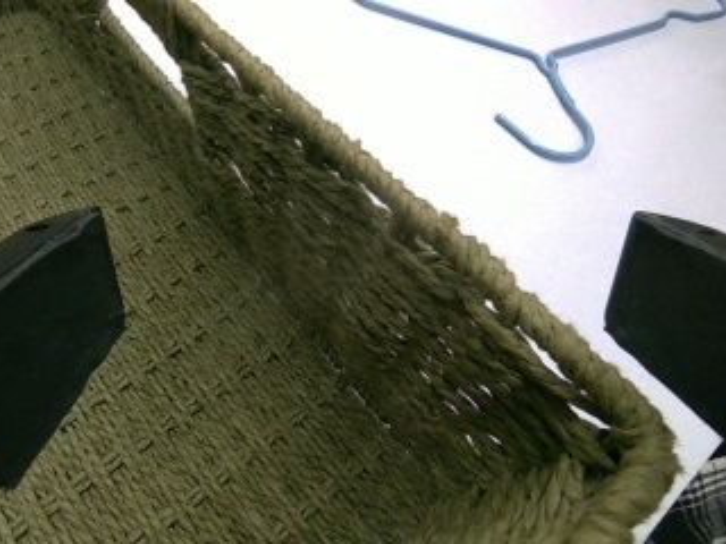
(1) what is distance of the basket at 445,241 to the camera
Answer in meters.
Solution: 0.094 meters.
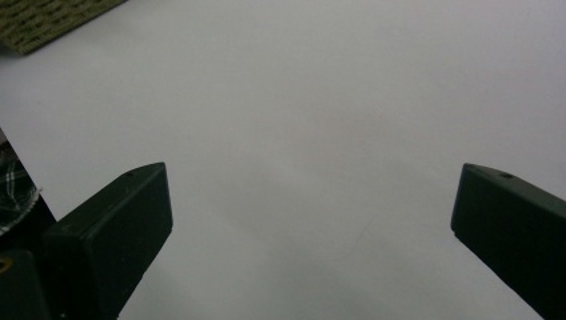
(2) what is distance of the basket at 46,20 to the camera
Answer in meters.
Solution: 0.330 meters.
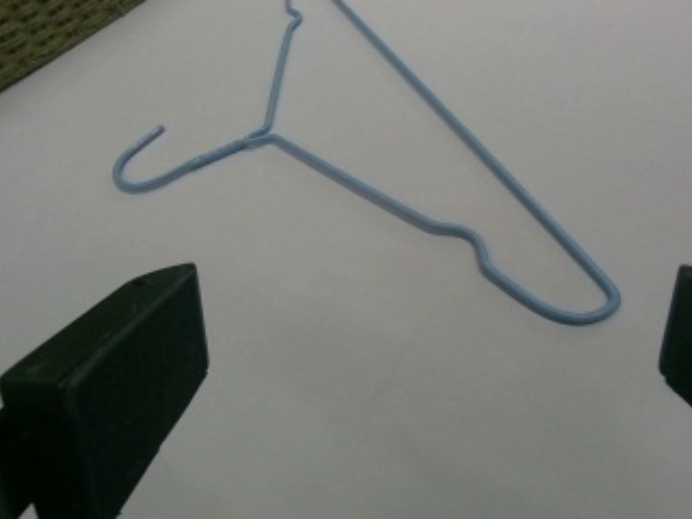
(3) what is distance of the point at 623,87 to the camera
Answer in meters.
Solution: 0.267 meters.
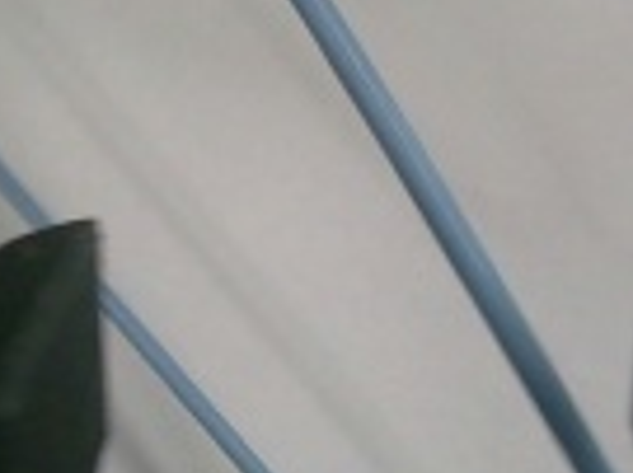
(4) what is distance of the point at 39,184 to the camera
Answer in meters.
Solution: 0.289 meters.
